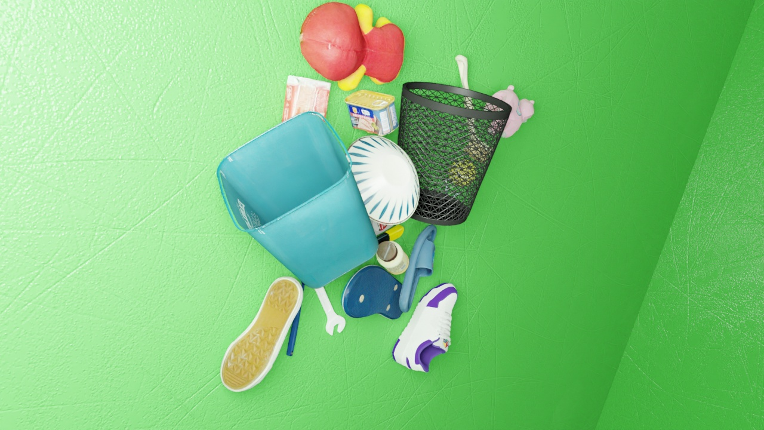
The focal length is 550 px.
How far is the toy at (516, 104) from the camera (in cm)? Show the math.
Edges: (533, 102), (501, 135)
True size across the line of sight ~ 11.3 cm
Size in pixels = sqrt((533 - 501)**2 + (135 - 102)**2) = 46 px
Distance from the camera = focal length * true size / size in pixels = 550 * 11.3 / 46 = 135.1 cm
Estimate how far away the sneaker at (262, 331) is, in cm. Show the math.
Edges: (299, 282), (227, 389)
True size across the line of sight ~ 24.1 cm
Size in pixels = sqrt((299 - 227)**2 + (389 - 282)**2) = 129 px
Distance from the camera = focal length * true size / size in pixels = 550 * 24.1 / 129 = 102.8 cm
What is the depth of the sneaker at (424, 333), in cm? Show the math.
Edges: (455, 286), (408, 368)
True size across the line of sight ~ 23.6 cm
Size in pixels = sqrt((455 - 408)**2 + (368 - 286)**2) = 95 px
Distance from the camera = focal length * true size / size in pixels = 550 * 23.6 / 95 = 136.6 cm
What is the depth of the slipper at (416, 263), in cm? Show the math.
Edges: (433, 224), (407, 312)
True size across the line of sight ~ 21.1 cm
Size in pixels = sqrt((433 - 407)**2 + (312 - 224)**2) = 92 px
Distance from the camera = focal length * true size / size in pixels = 550 * 21.1 / 92 = 126.1 cm
